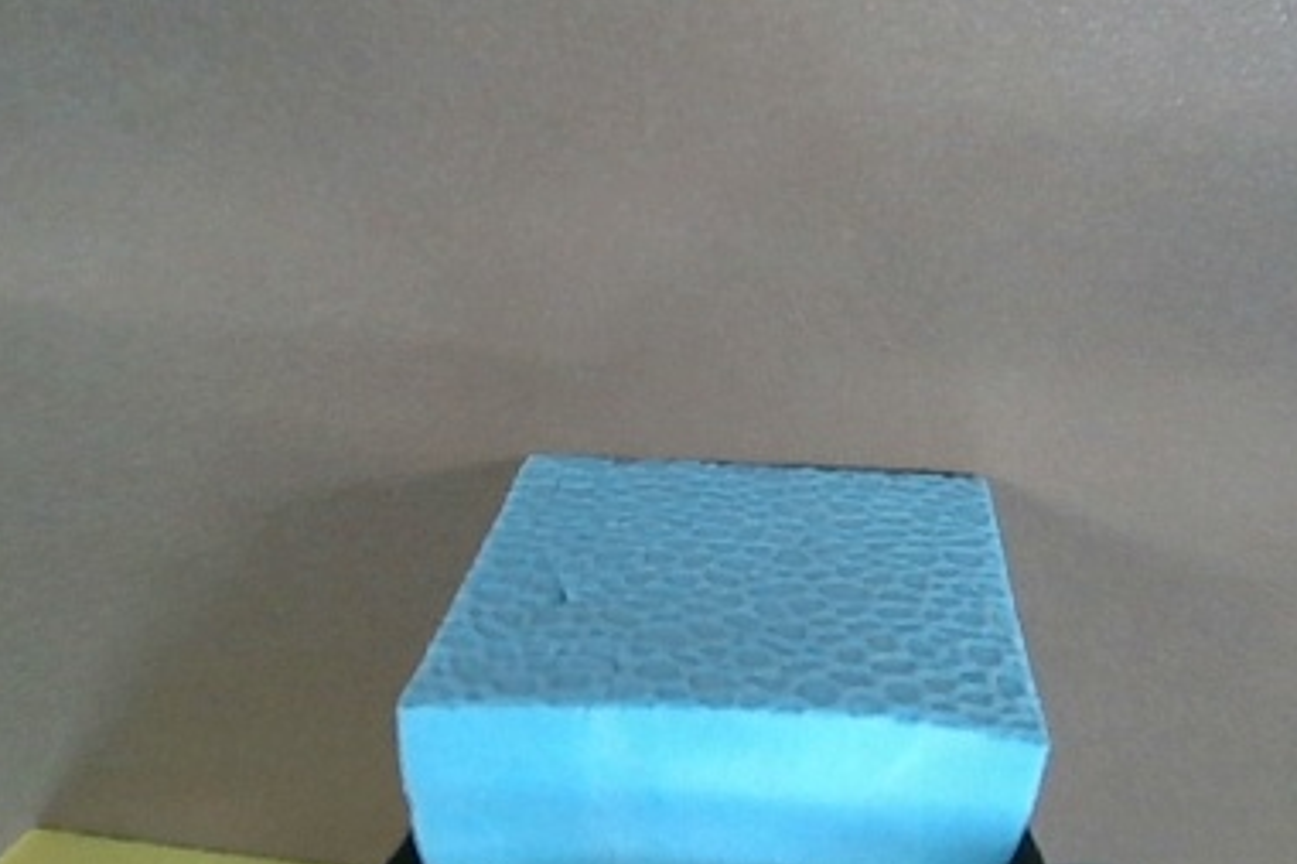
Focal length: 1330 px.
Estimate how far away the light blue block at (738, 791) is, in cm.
12.1
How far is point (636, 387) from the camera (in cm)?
16.9
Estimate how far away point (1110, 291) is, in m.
0.168
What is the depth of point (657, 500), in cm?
15.8
